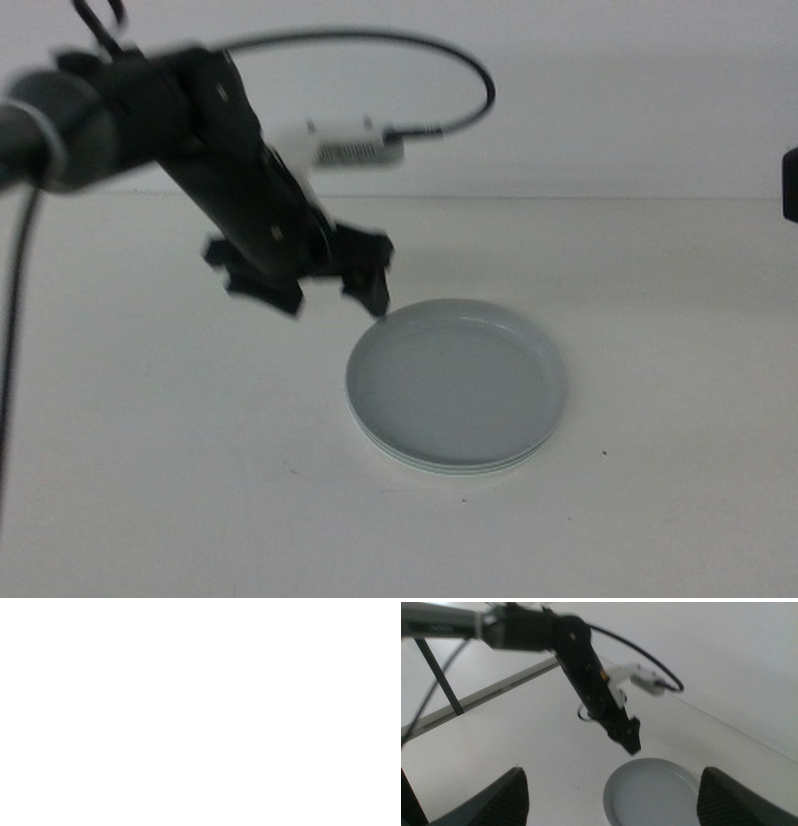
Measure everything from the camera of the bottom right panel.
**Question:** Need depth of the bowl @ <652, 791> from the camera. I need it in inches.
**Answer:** 20.9

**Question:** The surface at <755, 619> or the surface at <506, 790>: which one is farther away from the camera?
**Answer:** surface at <755, 619>

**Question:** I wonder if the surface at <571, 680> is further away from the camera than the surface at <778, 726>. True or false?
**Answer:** False.

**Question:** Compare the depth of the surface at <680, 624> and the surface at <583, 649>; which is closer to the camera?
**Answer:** surface at <583, 649>

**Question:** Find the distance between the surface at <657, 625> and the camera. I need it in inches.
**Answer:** 25.9

